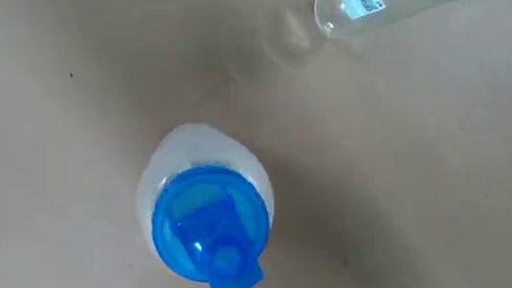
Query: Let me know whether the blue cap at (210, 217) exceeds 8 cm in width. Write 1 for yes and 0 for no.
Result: 0
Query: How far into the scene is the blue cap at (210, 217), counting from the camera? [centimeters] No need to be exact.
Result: 18
